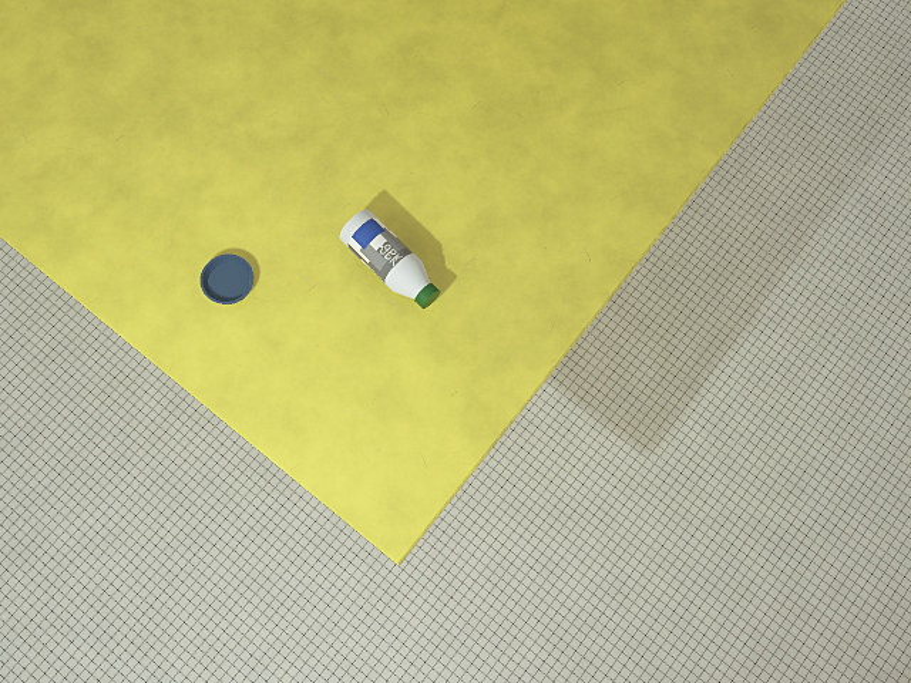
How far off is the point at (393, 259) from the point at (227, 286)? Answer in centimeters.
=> approx. 20.6 cm
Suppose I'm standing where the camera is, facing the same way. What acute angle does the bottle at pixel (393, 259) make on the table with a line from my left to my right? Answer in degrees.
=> approx. 46 degrees
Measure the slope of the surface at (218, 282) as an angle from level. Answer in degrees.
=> approx. 0 degrees
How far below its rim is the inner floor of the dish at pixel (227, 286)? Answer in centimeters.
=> approx. 1.1 cm
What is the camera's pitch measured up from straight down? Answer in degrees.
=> approx. 17 degrees
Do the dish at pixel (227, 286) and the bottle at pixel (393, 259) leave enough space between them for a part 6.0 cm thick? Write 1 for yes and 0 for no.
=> 1
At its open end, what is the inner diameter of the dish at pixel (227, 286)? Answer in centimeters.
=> approx. 5.7 cm
